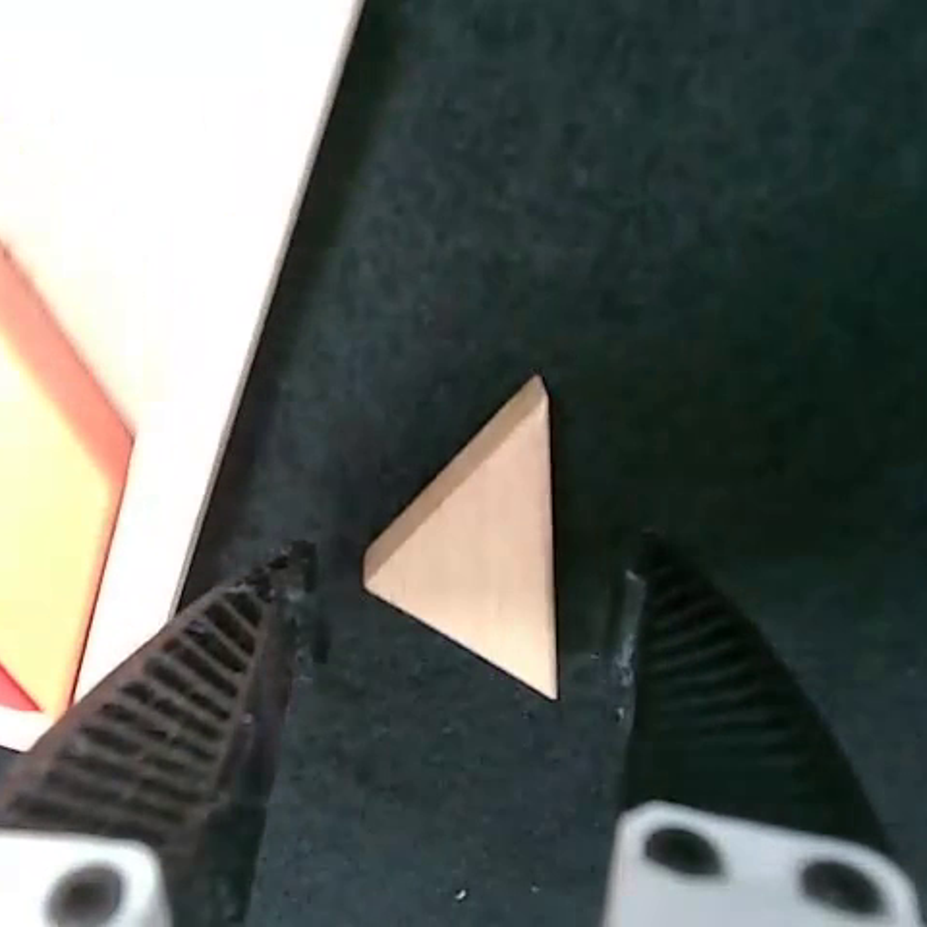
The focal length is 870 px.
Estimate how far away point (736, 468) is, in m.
0.119
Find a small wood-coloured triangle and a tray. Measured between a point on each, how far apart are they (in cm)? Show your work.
Small wood-coloured triangle: at (481, 543), depth ≈ 12.3 cm
Tray: at (161, 157), depth ≈ 10.0 cm
Gap in the image plane ≈ 6.1 cm
Depth gap = 12.3 − 10.0 = 2.3 cm
Distance = √(gap in the image plane² + depth gap²) = √(6.1² + 2.3²) = 6.5 cm
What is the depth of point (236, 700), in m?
0.097
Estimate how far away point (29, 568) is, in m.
0.125
